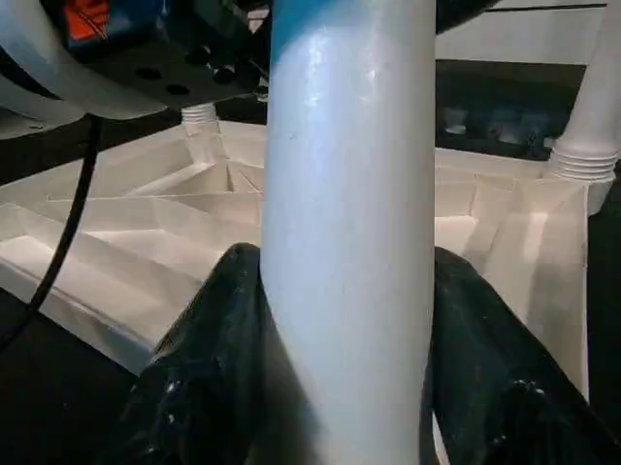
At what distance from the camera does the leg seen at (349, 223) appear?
7.8 centimeters
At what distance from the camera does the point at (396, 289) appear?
7.8 centimeters
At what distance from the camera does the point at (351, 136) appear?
7.9 centimeters
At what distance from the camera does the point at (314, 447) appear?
7.8 centimeters
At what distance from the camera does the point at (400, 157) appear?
8.0 centimeters
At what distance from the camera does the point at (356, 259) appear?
7.7 centimeters
